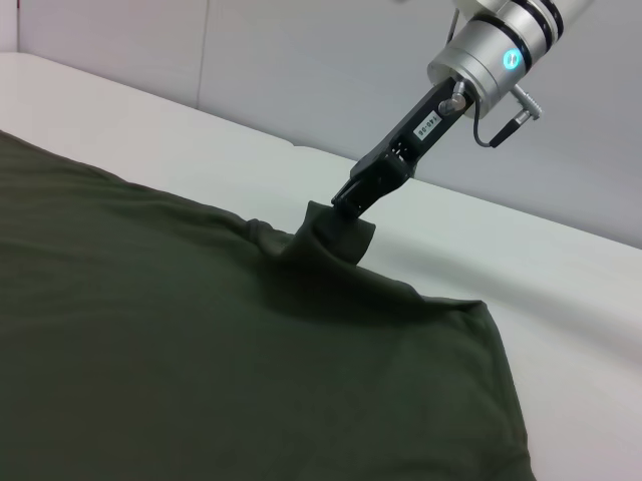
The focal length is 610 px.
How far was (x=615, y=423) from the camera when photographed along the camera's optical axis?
415 mm

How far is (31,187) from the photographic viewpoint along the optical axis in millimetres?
576

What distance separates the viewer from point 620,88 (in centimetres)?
72.7

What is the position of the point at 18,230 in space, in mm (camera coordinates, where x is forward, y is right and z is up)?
(498, -238, 10)

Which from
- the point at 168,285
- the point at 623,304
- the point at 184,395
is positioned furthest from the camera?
the point at 623,304

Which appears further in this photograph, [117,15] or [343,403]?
[117,15]

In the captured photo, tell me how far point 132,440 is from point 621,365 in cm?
37.6

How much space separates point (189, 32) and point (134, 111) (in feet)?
0.49

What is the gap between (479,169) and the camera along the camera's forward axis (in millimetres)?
821

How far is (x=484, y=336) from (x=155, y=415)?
0.25m

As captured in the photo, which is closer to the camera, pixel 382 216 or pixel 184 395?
pixel 184 395

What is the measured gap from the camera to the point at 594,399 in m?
0.44

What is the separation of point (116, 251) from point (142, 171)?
0.653 ft

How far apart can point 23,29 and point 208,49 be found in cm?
34.3

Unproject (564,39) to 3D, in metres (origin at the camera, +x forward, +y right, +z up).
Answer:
(0.732, 0.296, 0.243)

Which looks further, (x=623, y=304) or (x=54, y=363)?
(x=623, y=304)

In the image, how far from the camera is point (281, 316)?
17.74 inches

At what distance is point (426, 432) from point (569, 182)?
1.730 feet

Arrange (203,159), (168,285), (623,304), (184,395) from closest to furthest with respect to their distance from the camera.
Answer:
1. (184,395)
2. (168,285)
3. (623,304)
4. (203,159)

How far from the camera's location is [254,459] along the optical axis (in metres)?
0.32

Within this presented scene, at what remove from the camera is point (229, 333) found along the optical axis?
1.376 ft

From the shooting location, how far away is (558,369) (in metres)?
0.47

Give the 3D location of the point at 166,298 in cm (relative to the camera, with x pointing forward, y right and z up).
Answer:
(44.6, -10.8, -4.0)
